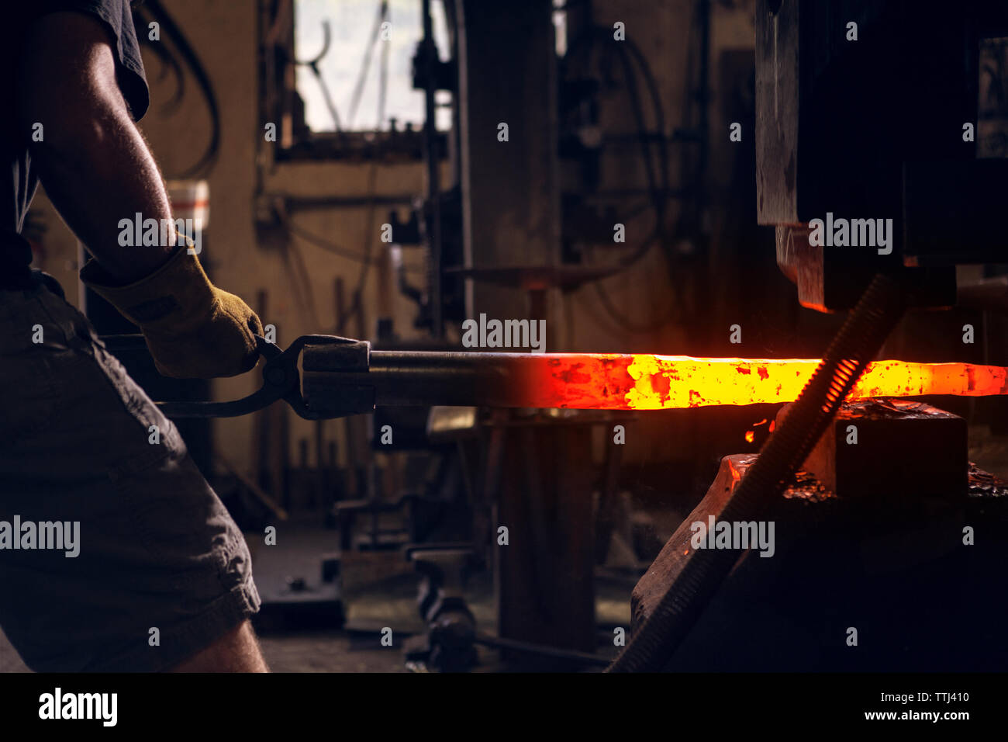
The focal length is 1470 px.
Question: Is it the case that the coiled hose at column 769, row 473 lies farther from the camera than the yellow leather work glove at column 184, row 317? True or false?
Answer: false

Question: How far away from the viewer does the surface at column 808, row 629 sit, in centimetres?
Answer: 179.3

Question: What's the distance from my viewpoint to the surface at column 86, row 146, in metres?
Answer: 1.931

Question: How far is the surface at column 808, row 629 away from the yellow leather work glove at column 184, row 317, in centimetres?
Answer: 92.7

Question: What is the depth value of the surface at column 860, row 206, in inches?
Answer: 70.4

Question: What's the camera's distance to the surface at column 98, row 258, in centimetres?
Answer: 198.0

